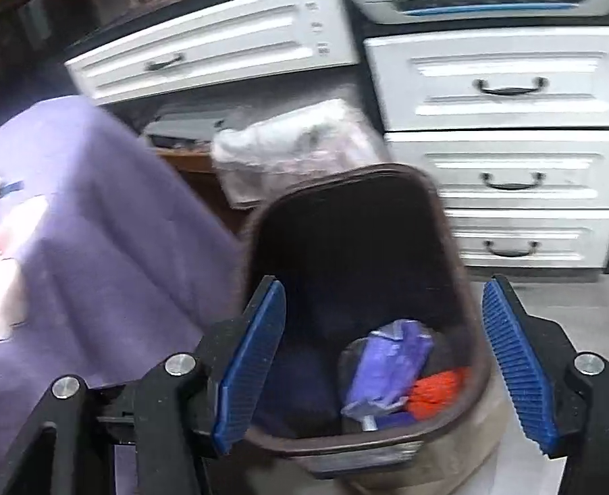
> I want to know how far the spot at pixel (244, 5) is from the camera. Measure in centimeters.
It's roughly 59.5 centimeters from the lens.
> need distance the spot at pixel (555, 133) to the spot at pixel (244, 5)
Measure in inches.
21.8 inches or so.
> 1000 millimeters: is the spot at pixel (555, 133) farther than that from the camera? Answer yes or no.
No
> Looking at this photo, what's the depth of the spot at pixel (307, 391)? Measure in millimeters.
I'd estimate 475 millimeters.
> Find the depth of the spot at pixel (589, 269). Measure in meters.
The camera is 0.795 meters from the spot at pixel (589, 269).
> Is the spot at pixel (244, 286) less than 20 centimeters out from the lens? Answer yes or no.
No
